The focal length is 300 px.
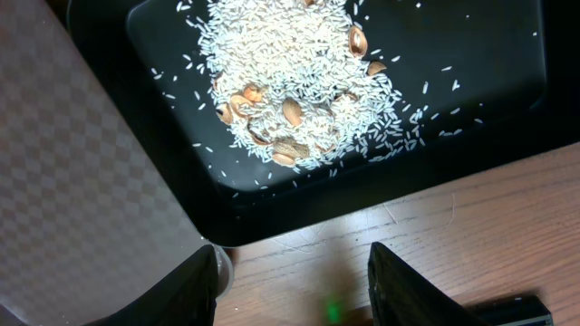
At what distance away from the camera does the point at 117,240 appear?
0.28m

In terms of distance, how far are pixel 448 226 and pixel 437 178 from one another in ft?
0.27

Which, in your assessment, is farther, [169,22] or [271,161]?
[271,161]

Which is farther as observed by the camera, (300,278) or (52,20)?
(300,278)

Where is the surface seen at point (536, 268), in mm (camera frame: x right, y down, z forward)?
(227, 97, 264)

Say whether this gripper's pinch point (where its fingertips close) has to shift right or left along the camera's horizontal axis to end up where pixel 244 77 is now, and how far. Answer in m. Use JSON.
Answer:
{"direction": "left", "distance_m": 0.030}

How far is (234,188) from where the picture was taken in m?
0.25

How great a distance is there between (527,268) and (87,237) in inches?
16.24

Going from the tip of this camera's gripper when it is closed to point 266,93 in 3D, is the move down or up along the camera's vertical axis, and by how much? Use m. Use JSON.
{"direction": "up", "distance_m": 0.083}

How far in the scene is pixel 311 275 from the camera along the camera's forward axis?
28.4cm

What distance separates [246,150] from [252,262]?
0.383ft

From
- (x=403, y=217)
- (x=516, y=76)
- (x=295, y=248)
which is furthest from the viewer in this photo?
(x=295, y=248)

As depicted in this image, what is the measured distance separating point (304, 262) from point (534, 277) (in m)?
0.21

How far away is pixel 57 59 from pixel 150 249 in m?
0.18

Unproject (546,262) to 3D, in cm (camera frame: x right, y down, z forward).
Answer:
(23.3, 9.0, 26.1)

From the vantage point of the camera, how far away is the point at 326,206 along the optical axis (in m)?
0.22

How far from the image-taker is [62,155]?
0.24m

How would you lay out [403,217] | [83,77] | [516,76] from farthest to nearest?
[403,217], [83,77], [516,76]

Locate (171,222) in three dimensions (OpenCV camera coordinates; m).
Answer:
(-0.105, 0.055, 0.266)

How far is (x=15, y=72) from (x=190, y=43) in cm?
13.8

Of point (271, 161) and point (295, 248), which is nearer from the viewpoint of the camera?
point (271, 161)

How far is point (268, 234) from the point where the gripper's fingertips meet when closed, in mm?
125

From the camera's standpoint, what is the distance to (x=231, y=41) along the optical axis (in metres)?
0.20

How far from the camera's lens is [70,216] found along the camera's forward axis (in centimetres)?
27.2

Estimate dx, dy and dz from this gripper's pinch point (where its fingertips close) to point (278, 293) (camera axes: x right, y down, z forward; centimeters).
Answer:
(-0.8, 9.9, 20.2)

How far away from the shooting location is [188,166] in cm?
22.9

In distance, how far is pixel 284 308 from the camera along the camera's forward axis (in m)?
0.30
